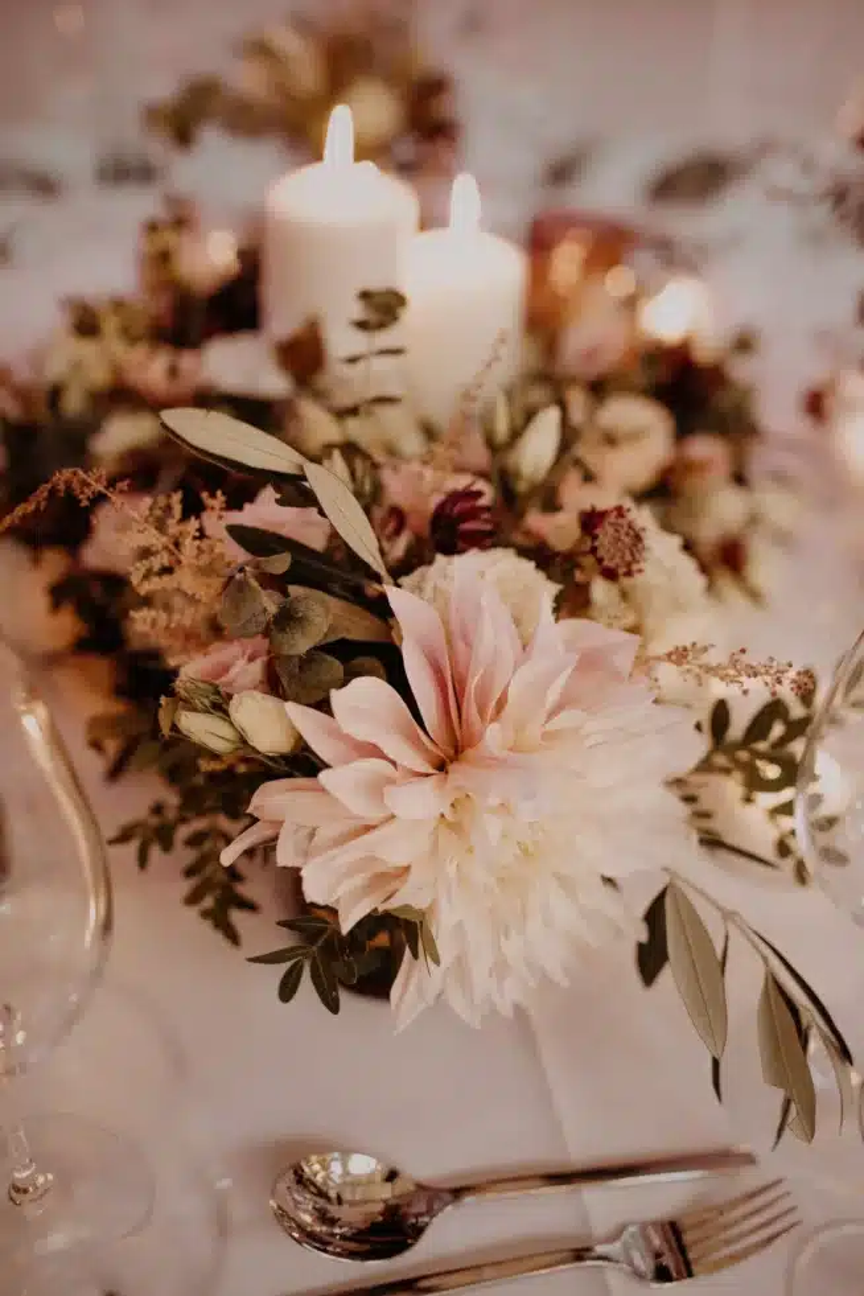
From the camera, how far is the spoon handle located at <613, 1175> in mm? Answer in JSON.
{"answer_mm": 672}

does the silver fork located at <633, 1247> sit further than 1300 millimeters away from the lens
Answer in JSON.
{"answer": false}

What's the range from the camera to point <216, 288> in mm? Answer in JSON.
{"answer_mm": 1019}

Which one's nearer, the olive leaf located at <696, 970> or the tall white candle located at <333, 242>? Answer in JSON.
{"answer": "olive leaf"}

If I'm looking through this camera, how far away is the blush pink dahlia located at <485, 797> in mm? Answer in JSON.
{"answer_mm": 581}

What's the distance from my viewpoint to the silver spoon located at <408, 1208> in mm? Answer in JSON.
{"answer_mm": 659}

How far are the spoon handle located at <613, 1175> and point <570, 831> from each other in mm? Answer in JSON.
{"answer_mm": 150}

